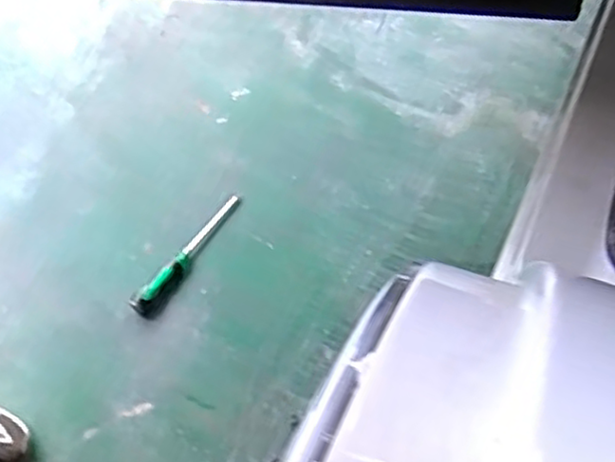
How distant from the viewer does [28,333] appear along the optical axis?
1.099 metres

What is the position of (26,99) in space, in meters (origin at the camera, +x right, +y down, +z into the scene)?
(-0.523, -0.245, 1.289)

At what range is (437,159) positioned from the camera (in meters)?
1.309

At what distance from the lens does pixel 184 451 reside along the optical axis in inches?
40.60

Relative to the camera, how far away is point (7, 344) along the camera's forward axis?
1089 mm

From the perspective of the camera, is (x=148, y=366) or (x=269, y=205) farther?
(x=269, y=205)

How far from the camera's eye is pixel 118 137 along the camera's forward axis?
128.2 cm

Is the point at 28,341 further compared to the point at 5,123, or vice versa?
the point at 5,123

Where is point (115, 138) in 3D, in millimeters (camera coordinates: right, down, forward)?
(-352, -169, 1279)

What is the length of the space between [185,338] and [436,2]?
2.081ft

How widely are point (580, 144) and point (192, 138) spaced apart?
0.700 meters

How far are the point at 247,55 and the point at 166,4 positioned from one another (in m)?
0.192

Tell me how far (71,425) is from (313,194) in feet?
1.819

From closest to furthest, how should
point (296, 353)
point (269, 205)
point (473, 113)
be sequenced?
1. point (296, 353)
2. point (269, 205)
3. point (473, 113)

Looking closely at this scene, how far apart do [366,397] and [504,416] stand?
5.0 centimetres

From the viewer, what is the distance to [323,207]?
1.257 m

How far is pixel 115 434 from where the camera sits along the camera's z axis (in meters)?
1.034

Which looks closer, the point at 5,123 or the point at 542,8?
the point at 542,8

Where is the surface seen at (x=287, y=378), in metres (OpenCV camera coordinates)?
(-0.033, 0.229, 1.105)

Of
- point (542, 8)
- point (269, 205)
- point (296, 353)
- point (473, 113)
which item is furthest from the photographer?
point (473, 113)

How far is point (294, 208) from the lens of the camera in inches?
49.05

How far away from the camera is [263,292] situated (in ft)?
3.845

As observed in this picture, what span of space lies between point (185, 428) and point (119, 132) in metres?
0.555
